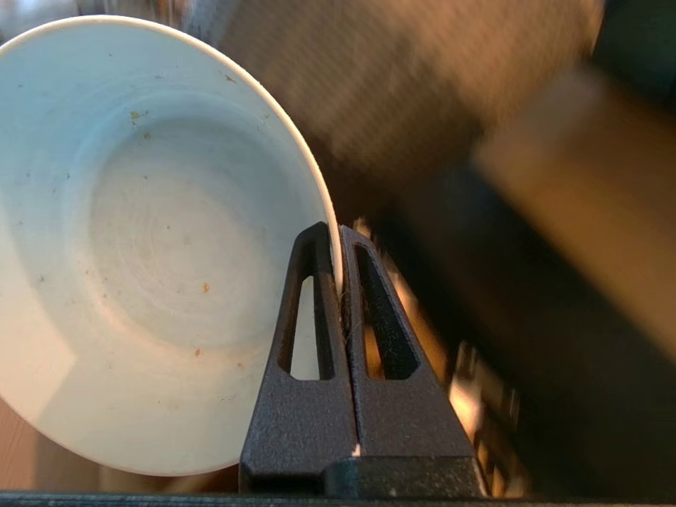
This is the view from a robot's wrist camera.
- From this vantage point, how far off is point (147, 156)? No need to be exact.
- Around 16 cm.
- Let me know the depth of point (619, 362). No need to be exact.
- That's 60 cm.
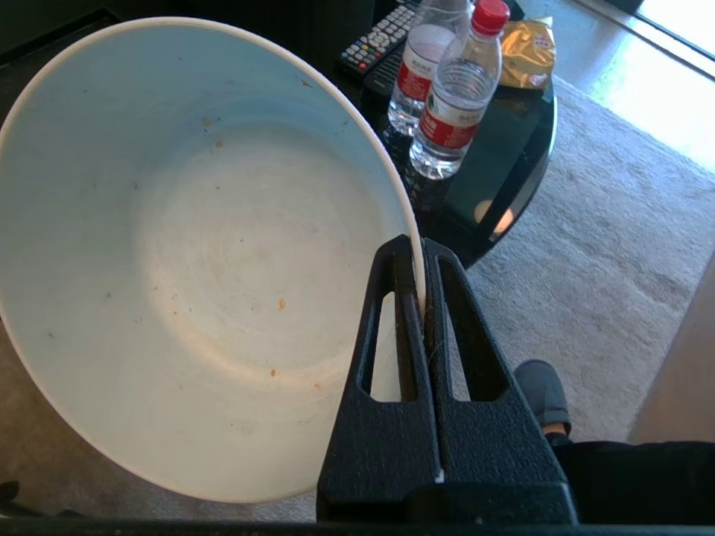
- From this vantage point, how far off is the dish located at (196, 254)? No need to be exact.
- Around 17 cm.
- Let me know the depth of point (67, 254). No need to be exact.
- That's 15 cm.
